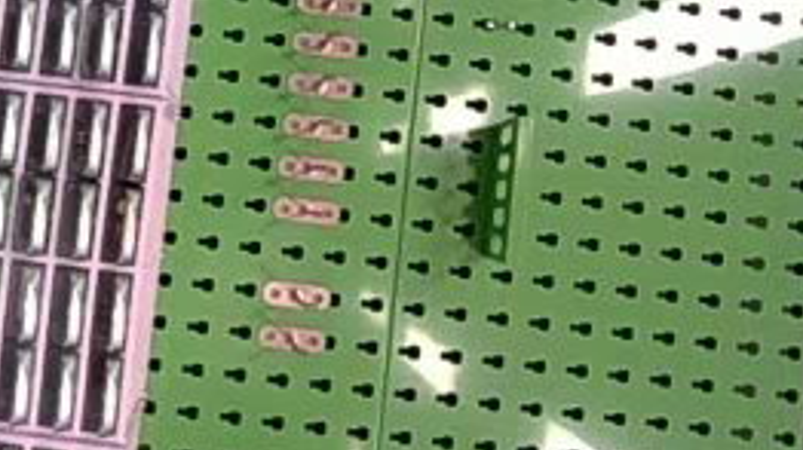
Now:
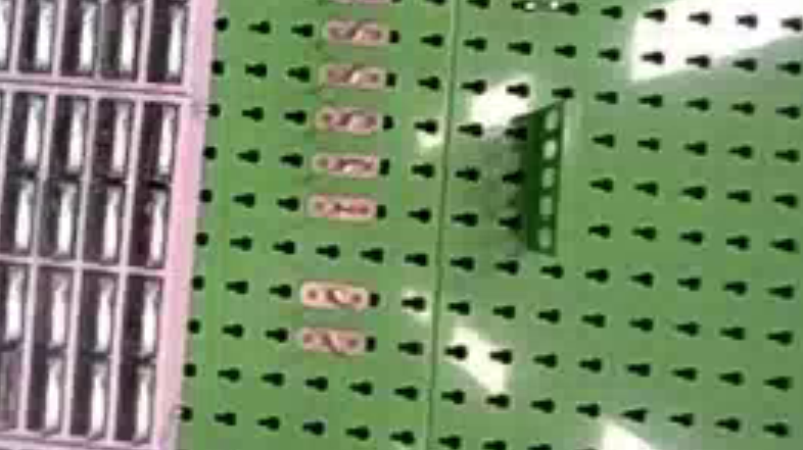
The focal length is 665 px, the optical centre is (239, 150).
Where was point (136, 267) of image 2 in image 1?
[107, 264]
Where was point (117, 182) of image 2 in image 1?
[92, 180]
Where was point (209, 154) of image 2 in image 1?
[180, 155]
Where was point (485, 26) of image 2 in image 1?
[448, 42]
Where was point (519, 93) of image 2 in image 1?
[477, 107]
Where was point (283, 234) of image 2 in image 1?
[249, 234]
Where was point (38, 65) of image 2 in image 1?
[17, 64]
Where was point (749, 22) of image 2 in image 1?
[689, 50]
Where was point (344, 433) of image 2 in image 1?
[302, 427]
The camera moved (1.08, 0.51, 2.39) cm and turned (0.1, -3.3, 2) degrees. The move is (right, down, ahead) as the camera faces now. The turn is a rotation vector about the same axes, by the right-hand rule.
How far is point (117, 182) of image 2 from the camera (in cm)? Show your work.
In image 1: (92, 180)
Lens distortion: small
Without the rotation = (92, 180) rotated by (-0.1, 3.3, -2) degrees = (133, 185)
Disparity in x = 133 − 117 = 16 px
Pixels from centre = 133 − 239 = -106 px
Depth = (focal length × move right − pixels from centre × move ahead) ÷ disparity = (665 × 1.08 − (-106) × 2.39) ÷ 16 = (718.2 − (-253.34)) ÷ 16 = 971.54 ÷ 16 = 60.7 cm
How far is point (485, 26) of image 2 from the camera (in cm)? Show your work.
In image 1: (448, 42)
Lens distortion: small
Without the rotation = (448, 42) rotated by (-0.1, 3.3, -2) degrees = (487, 33)
Disparity in y = 33 − 26 = 7 px, too small to triangulate
Depth ≈ 75.5 cm
